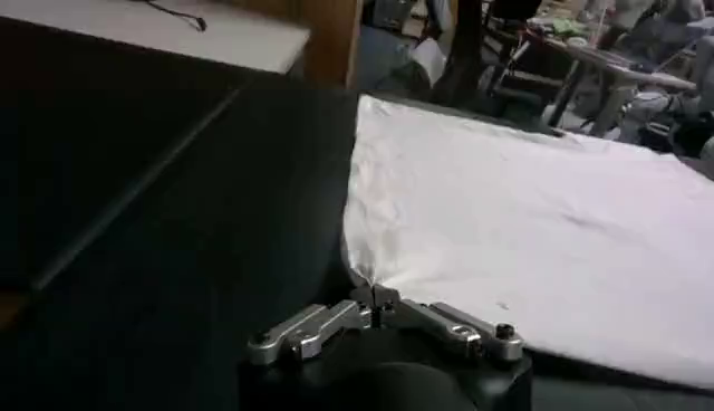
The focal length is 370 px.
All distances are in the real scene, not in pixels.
Input: Distance between the spot at <391, 60> and the spot at <387, 231> please
Round it.
Output: 4.55 m
Input: Does the spot at <606, 346> lie beyond 0.1 m of the camera?
Output: yes
Input: Depth to the spot at <391, 60>, please. Round it.
Output: 4.49 m
Input: What's the camera's distance to the spot at <514, 313>? Round it.
Output: 0.29 m
Input: What's nearer the camera in this picture, the spot at <102, 36> or the spot at <387, 231>?
Output: the spot at <387, 231>
